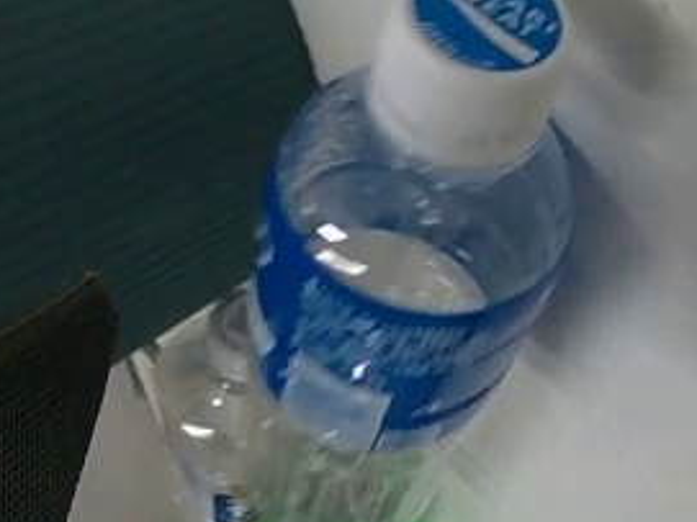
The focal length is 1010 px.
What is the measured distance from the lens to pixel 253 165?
301mm

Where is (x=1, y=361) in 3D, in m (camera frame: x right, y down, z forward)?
(-0.038, 0.011, 0.118)

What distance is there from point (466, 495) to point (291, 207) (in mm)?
195

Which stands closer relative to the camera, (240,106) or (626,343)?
(626,343)

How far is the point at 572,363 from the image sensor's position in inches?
9.78

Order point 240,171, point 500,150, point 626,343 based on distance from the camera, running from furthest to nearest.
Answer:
point 240,171 → point 626,343 → point 500,150

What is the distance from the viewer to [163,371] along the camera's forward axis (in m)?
0.416

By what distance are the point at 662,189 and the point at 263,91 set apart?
0.462 feet

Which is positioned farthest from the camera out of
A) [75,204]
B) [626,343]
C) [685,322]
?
[75,204]

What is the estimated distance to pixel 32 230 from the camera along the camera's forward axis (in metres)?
0.267

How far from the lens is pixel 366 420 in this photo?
0.679 ft

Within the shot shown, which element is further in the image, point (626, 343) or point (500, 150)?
point (626, 343)

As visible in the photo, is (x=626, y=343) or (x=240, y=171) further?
(x=240, y=171)

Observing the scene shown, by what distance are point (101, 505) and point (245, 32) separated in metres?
0.782

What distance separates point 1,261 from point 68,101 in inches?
1.72

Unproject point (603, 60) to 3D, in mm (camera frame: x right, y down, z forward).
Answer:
(48, -38, 184)

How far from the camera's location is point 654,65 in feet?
0.566

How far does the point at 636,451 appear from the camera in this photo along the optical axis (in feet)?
0.791

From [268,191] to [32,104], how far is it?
0.093 meters

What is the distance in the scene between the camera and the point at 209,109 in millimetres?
286

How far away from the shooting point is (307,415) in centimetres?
21.5

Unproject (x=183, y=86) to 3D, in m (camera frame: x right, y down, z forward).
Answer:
(-0.045, -0.048, 0.280)

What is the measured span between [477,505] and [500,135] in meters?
0.210
